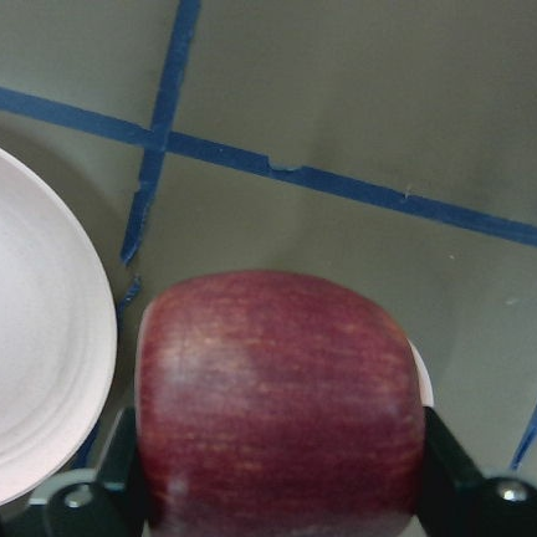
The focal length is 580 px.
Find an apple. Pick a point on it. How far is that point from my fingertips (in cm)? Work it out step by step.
Where the fingertips would meet: pixel (275, 437), depth ≈ 15.9 cm
Apple: pixel (280, 409), depth ≈ 12.0 cm
Ahead = object depth - fingertip depth = 12.0 - 15.9 = -3.9 cm
Right of the fingertips ≈ -0.2 cm
Down from the fingertips ≈ -1.5 cm
Distance = √(ahead² + right² + down²) = √((-3.9)² + (-0.2)² + (-1.5)²) = 4.2 cm
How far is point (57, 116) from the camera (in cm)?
27.2
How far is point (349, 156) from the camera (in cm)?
28.4
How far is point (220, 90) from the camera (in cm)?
27.3
